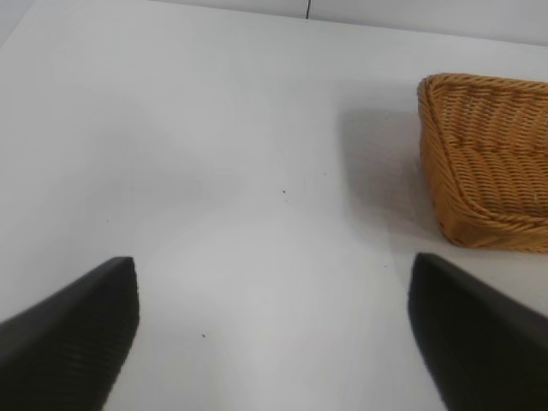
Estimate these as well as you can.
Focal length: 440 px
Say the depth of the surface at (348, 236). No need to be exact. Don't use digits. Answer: Forty-four centimetres
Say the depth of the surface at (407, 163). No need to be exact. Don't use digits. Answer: Fifty-one centimetres
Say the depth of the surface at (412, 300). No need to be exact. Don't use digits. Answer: Twelve centimetres
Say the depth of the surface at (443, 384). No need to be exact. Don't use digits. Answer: Eleven centimetres
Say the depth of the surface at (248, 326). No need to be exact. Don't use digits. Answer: Thirty-eight centimetres
